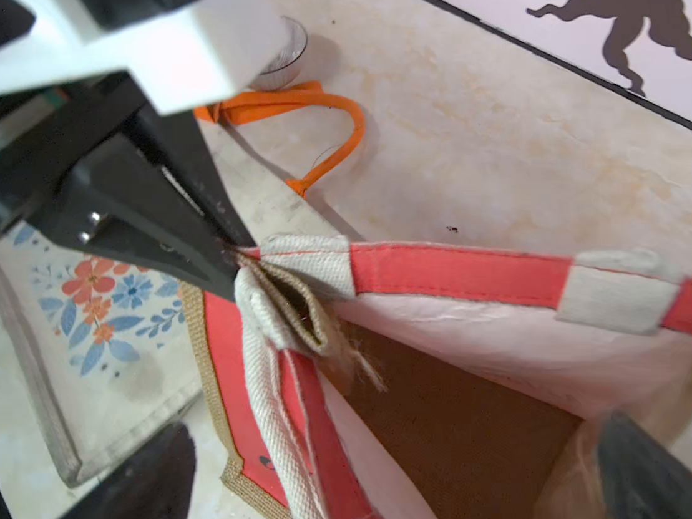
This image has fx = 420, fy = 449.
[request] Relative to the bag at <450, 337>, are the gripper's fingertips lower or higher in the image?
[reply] lower
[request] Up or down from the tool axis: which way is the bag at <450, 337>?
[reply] down
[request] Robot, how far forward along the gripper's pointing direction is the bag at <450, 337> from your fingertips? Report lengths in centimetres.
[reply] 8.9 cm
